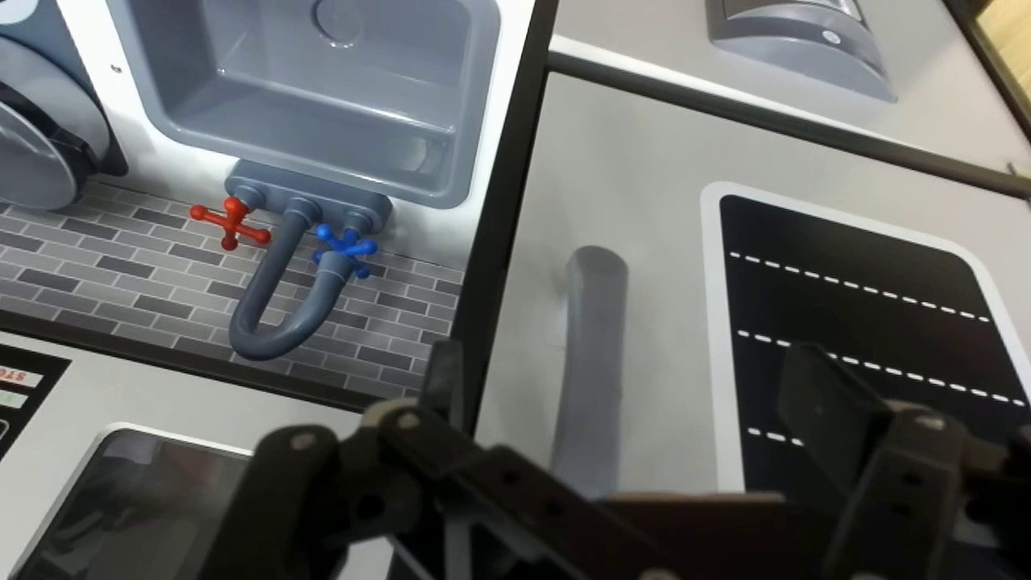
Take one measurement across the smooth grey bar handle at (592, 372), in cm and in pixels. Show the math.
Real span ≈ 1.5 cm
Edge pixels: (564, 370), (621, 374)
Apparent span = √((621 − 564)² + (374 − 370)²) = 57 px
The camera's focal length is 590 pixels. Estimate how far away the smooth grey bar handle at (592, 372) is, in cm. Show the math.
Depth = focal length × real span / apparent span = 590 × 1.5 / 57 = 15.5 cm
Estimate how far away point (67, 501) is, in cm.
27.7
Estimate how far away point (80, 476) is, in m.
0.283
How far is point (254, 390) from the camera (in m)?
0.316
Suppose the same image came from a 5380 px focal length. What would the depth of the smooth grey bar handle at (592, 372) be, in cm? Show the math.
Depth = focal length × real span / apparent span = 5380 × 1.5 / 57 = 141.6 cm
